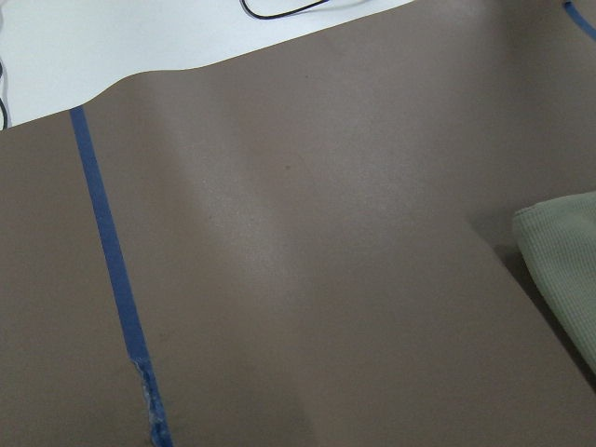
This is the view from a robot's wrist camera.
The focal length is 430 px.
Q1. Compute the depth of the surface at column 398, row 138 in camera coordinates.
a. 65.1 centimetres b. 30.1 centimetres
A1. b. 30.1 centimetres

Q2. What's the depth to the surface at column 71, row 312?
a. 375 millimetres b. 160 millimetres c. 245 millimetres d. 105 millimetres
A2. c. 245 millimetres

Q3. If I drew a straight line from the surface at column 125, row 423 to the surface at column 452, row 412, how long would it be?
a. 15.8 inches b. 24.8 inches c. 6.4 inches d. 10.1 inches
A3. c. 6.4 inches

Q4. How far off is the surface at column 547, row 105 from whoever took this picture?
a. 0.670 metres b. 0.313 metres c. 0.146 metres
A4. b. 0.313 metres

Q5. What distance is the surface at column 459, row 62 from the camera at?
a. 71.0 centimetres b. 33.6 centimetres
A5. b. 33.6 centimetres

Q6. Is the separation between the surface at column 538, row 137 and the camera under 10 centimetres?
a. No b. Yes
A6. a. No

